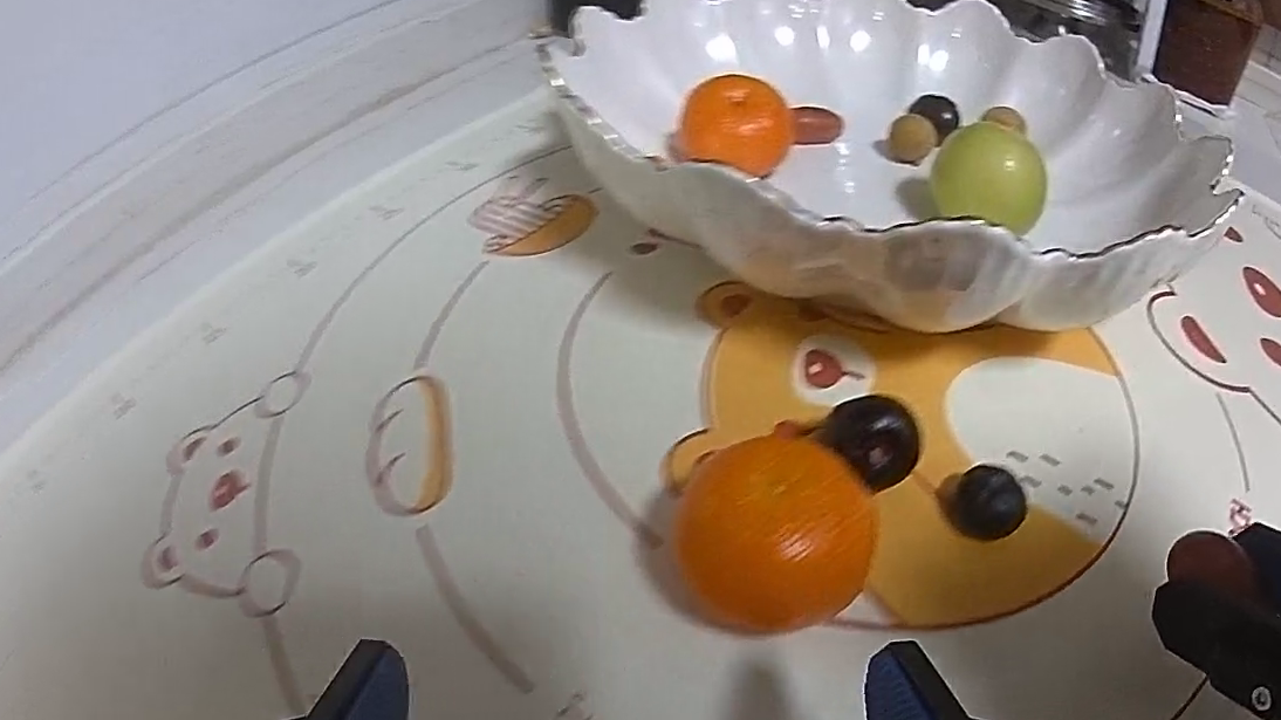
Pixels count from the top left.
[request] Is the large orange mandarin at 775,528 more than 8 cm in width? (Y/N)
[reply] N
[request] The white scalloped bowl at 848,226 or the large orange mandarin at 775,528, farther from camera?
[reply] white scalloped bowl
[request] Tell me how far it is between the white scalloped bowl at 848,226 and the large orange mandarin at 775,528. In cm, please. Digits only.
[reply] 8.0
